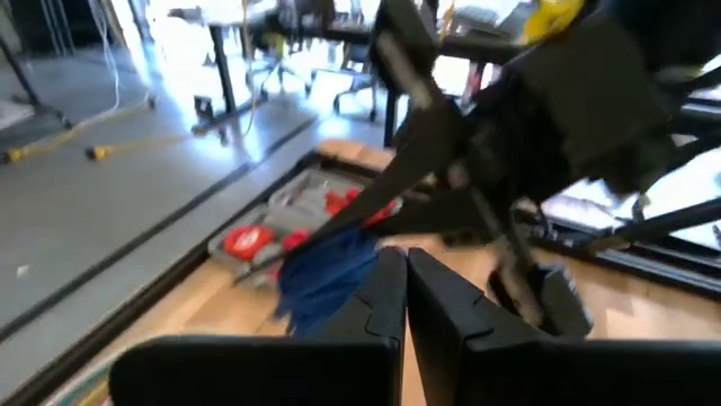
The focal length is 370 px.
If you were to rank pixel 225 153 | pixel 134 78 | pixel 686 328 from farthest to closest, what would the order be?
pixel 134 78, pixel 225 153, pixel 686 328

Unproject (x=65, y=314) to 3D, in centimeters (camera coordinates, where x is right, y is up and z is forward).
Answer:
(-120.2, -43.4, 145.6)

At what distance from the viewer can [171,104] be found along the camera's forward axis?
3225mm

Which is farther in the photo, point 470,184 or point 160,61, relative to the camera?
point 160,61

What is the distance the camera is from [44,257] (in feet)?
5.601

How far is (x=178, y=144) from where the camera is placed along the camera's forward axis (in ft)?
8.672

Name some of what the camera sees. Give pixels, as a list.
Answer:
- blue cord [339,265]

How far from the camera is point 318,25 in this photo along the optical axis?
2.008m

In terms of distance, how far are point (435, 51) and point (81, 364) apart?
48.6cm

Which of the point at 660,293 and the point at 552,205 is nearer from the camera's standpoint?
the point at 660,293

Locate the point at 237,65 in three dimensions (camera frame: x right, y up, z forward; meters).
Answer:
(-1.267, 1.403, 3.630)

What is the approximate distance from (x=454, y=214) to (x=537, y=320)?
0.066 m

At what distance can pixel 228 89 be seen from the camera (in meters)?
2.944

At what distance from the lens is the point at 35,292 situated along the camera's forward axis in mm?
1542

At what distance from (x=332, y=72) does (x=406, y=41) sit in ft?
11.633

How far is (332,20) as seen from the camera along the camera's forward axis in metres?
2.076

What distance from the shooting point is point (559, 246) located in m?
0.571

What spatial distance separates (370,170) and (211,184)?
5.829 feet
